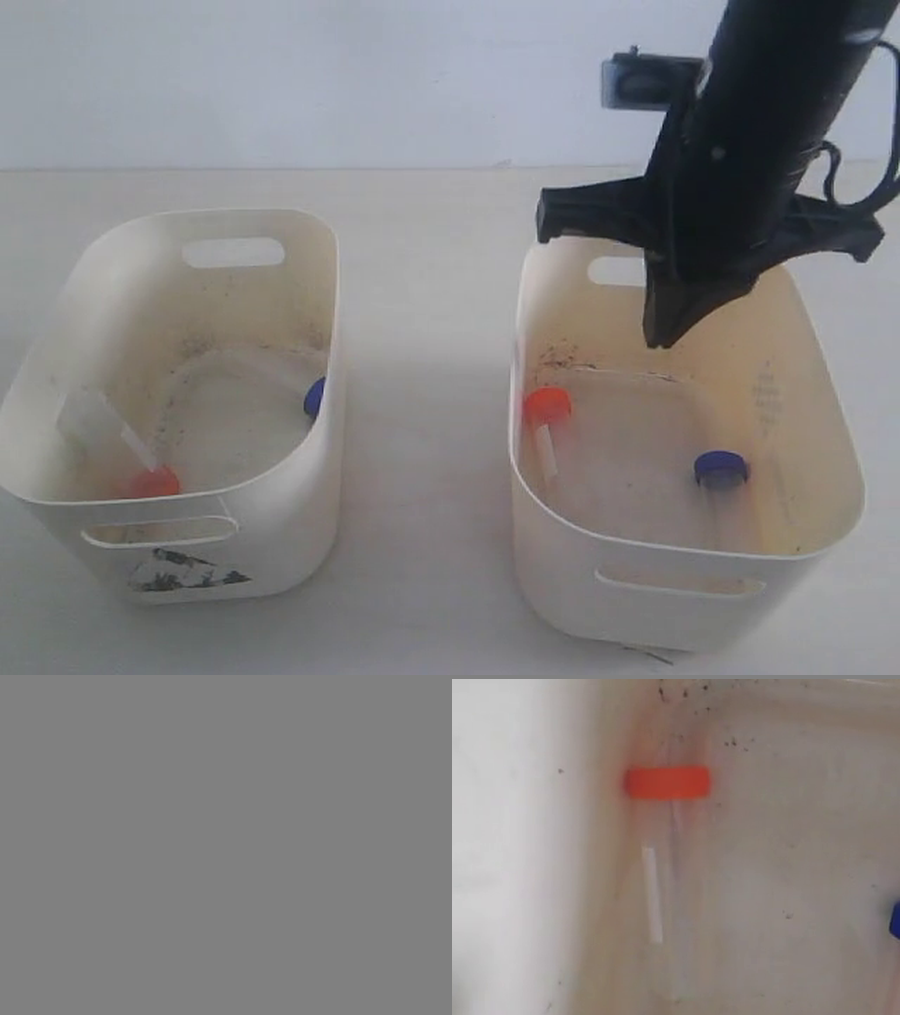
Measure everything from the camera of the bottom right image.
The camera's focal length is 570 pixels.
Compute the depth of the orange-capped tube at column 667, row 782 in camera coordinates. I need it in inches. Round it.
Answer:
about 9 in
For a 1.1 in opening, is the orange-capped tube at column 667, row 782 narrow enough? Reply YES or NO.
Answer:
YES
